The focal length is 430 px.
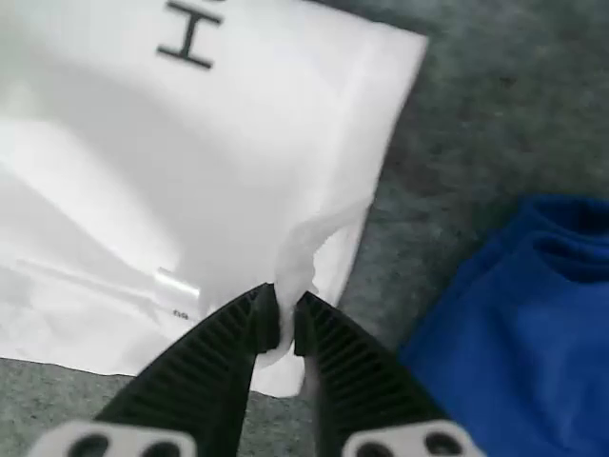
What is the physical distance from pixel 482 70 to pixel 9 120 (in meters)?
0.173

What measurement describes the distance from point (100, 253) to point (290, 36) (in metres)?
0.112

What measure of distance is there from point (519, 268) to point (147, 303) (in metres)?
0.144

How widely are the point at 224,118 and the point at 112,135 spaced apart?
0.042 meters

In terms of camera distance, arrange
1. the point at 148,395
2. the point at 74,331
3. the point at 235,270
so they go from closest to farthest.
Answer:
the point at 148,395
the point at 235,270
the point at 74,331

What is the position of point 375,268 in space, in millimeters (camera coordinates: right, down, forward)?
(27, 17, 187)

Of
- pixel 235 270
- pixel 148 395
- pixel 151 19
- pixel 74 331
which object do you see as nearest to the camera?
pixel 148 395

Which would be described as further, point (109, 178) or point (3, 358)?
point (3, 358)

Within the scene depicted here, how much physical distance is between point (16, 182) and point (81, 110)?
0.130 ft

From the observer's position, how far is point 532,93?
160 mm

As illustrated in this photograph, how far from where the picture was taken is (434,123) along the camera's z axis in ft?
0.539

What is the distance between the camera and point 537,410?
195 millimetres

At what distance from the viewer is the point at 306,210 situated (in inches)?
6.46

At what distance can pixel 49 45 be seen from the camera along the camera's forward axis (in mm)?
148

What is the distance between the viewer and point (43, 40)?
0.486 ft

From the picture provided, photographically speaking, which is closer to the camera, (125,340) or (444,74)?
(444,74)

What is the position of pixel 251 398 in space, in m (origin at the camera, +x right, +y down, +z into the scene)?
(-0.031, 0.084, 0.214)

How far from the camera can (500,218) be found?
7.03 inches

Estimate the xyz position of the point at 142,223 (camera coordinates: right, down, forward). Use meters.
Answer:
(-0.068, -0.002, 0.169)

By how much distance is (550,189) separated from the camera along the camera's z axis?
0.174m

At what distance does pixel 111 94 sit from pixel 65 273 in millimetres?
77

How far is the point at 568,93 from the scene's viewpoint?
0.528ft

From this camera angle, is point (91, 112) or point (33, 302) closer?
point (91, 112)
